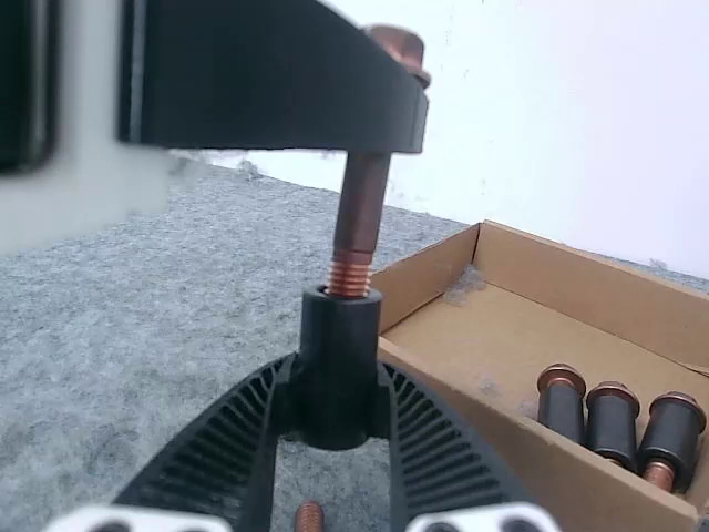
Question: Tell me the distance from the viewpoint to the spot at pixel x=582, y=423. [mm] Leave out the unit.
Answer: 204

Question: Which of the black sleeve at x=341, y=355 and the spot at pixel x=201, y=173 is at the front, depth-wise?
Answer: black sleeve at x=341, y=355

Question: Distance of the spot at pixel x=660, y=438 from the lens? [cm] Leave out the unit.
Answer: 19.8

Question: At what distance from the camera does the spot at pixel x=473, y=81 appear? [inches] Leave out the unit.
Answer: 16.6

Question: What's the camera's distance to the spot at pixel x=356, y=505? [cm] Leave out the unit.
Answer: 17.9

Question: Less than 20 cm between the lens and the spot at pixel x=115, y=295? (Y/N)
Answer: N

